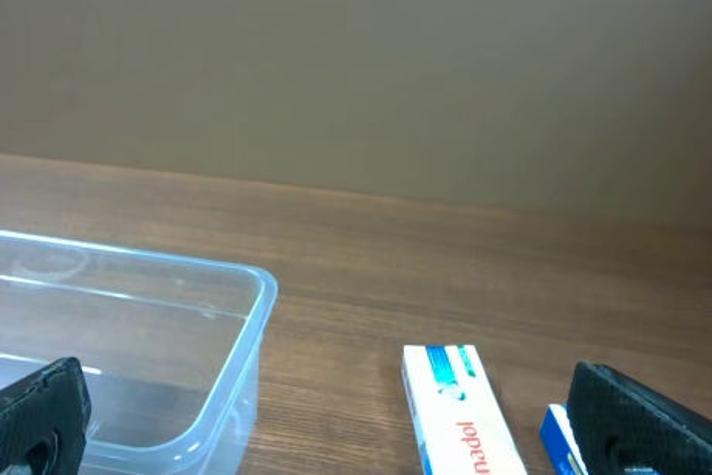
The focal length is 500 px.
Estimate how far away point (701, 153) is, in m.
0.567
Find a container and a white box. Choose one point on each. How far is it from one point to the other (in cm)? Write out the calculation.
Container: at (53, 280), depth ~ 30.7 cm
White box: at (465, 441), depth ~ 28.5 cm
Offset across the image ~ 26.3 cm
Depth offset = 30.7 - 28.5 = 2.2 cm
Straight-line distance = sqrt(offset across the image**2 + depth offset**2) = sqrt(26.3**2 + 2.2**2) = 26.4 cm
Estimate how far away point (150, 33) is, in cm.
58.5
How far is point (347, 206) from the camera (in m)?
0.604
